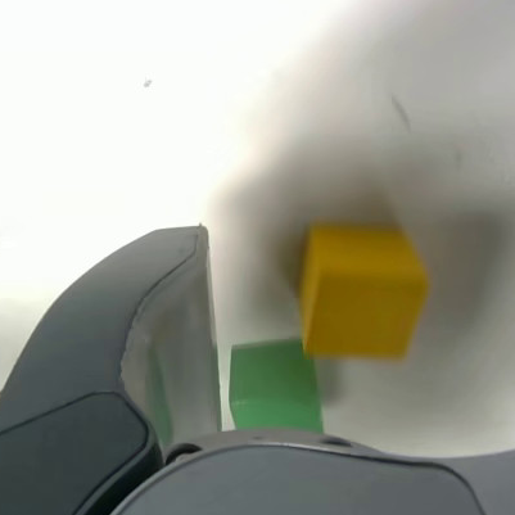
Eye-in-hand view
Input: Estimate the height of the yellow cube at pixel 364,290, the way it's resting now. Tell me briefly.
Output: It's 1.6 in tall.
